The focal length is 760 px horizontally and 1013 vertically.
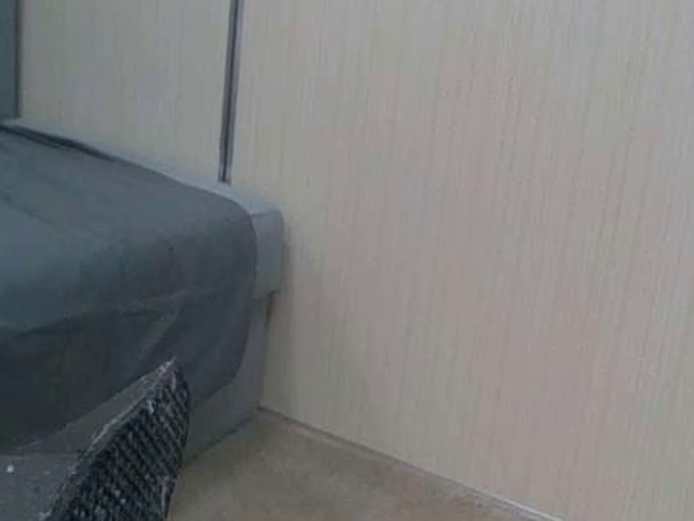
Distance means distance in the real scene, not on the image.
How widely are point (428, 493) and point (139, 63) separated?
0.779 m

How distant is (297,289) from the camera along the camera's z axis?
1.378m

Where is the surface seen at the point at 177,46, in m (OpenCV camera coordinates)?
(-0.293, -0.278, 1.417)

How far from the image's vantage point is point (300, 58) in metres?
1.311

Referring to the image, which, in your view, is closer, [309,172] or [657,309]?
[657,309]

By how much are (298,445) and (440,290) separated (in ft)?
1.068

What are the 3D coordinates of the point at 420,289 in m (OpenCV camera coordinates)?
(0.125, 0.038, 1.271)

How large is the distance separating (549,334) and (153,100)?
0.782 m

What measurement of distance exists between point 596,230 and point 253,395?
2.121 ft

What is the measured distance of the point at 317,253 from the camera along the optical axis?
135.0 centimetres

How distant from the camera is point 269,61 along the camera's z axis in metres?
1.339

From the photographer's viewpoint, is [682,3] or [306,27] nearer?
[682,3]

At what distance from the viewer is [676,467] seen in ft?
3.666

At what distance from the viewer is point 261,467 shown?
125.1 cm

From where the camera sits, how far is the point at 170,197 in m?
1.205

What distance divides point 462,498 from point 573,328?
289mm

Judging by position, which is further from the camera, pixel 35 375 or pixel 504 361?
pixel 504 361

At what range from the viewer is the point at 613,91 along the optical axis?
1.085 m

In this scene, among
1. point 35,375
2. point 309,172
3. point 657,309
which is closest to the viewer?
point 35,375

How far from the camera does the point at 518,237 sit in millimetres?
1183

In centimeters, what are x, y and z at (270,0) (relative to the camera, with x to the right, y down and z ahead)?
(-12.1, -31.9, 132.2)

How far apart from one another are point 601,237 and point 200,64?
729mm

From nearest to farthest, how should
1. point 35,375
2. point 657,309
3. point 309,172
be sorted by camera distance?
point 35,375
point 657,309
point 309,172
